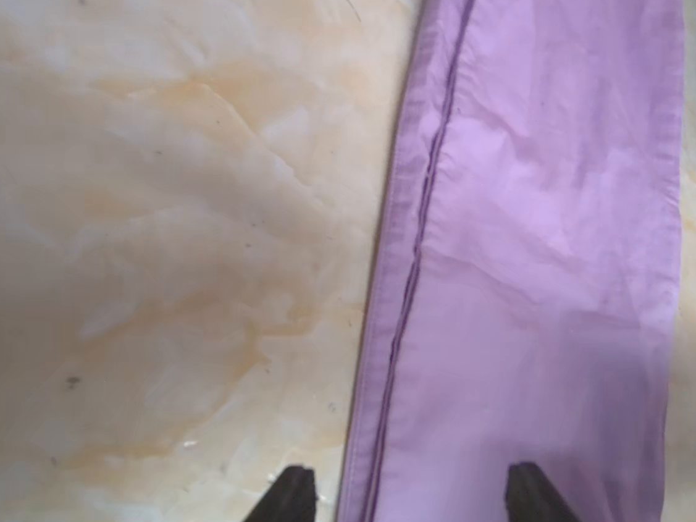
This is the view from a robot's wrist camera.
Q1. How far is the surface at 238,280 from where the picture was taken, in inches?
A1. I'd say 6.8 inches.

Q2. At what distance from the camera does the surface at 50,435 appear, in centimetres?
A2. 14.3 centimetres, roughly.

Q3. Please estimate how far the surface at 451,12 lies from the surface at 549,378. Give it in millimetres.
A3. roughly 195 millimetres

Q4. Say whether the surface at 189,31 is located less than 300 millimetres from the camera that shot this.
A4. yes

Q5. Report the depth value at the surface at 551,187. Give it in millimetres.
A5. About 236 millimetres from the camera.

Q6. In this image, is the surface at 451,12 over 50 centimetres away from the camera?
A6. no

